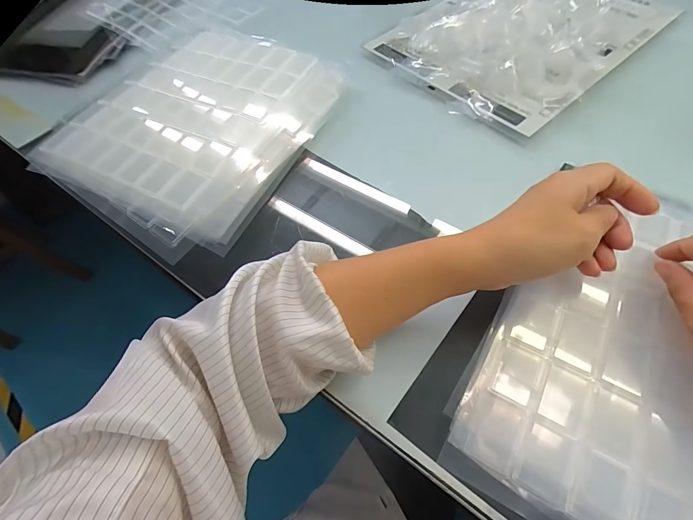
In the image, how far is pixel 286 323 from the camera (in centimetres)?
20.7

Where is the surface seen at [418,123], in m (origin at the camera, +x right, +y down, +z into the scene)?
(0.084, -0.161, 0.401)

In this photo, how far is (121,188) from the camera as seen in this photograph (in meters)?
0.328

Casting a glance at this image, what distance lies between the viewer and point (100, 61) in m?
0.505

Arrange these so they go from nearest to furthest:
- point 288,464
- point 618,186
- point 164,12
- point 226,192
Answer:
point 618,186, point 226,192, point 164,12, point 288,464

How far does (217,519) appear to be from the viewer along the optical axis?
0.173 meters

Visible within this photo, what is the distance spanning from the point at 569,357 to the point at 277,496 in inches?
25.56

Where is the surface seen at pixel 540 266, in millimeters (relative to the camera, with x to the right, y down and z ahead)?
(120, 4, 210)

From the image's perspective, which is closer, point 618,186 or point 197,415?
point 197,415

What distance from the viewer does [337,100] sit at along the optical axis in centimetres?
42.2

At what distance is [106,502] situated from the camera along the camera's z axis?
0.148 meters

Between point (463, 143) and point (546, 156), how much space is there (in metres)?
0.086

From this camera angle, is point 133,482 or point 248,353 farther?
point 248,353

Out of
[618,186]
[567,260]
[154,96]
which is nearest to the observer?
[567,260]

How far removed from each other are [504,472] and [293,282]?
178mm

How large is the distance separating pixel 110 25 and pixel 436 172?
23.46 inches

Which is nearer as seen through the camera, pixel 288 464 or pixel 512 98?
pixel 512 98

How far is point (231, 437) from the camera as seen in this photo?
19.9 centimetres

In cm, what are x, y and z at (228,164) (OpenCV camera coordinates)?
(-11.7, -9.5, 33.9)

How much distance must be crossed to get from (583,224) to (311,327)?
0.579ft

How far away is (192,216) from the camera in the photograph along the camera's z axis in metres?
0.311

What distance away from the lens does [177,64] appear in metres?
0.435

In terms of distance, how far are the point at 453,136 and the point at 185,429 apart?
369 millimetres
